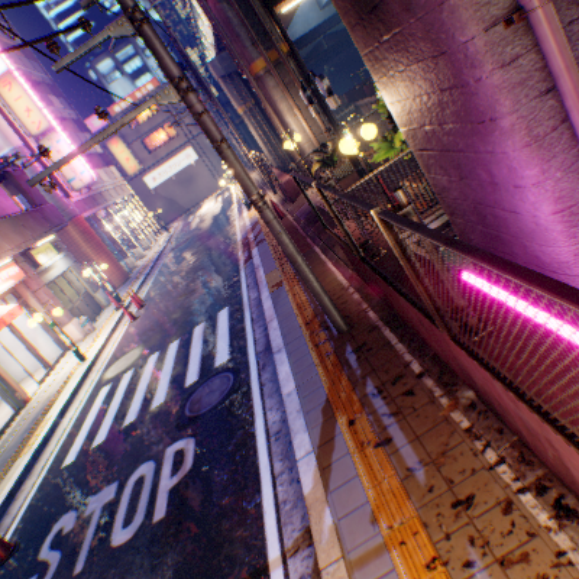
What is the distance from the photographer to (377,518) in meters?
4.05

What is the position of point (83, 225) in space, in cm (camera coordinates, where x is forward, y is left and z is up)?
(2580, 1157, 369)

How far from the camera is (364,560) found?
3.81 metres

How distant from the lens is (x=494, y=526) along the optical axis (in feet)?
11.3

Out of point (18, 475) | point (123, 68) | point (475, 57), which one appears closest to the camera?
point (475, 57)

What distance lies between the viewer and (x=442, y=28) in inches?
169

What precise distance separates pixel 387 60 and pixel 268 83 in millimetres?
12171

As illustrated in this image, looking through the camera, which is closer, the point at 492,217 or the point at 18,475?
the point at 492,217

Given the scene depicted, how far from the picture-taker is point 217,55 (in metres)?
35.7

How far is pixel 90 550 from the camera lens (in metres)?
6.56

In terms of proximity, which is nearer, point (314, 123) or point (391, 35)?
point (391, 35)

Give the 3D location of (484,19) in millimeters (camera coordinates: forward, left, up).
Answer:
(4048, -1763, 2457)

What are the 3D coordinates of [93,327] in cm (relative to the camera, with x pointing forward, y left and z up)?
(1931, 812, -152)

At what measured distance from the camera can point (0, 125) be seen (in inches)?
931

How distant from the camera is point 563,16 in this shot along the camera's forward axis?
4124 millimetres

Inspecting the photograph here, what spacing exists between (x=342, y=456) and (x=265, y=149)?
36524 mm

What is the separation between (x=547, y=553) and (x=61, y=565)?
6366mm

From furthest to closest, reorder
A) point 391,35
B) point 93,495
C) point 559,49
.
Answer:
point 93,495 → point 391,35 → point 559,49

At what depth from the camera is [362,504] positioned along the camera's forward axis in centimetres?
427

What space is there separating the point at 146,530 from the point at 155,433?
2372 millimetres

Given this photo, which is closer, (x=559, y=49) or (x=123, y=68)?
(x=559, y=49)

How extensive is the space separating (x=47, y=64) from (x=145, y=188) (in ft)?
122

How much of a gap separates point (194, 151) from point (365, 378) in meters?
46.9
